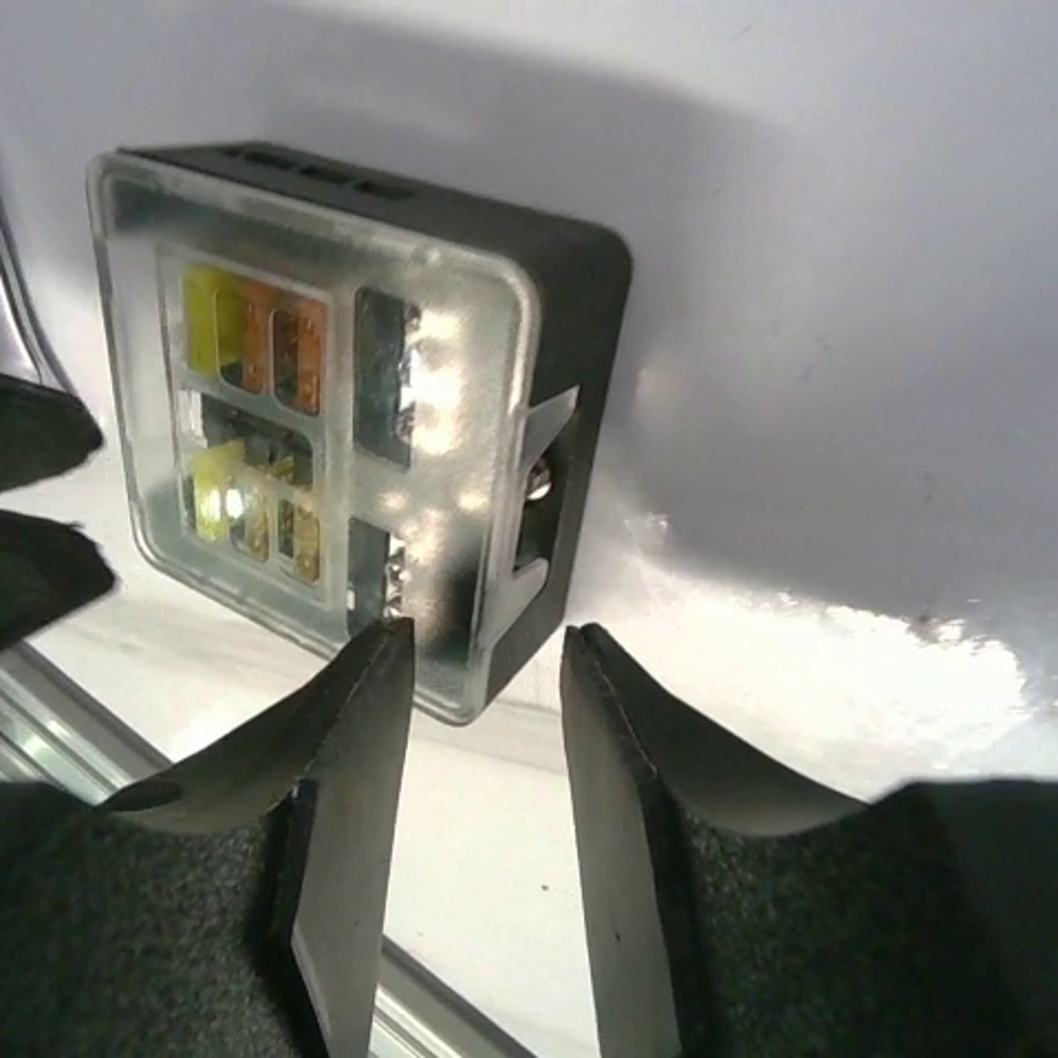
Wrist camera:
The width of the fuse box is 95mm.
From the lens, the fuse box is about 143mm away.
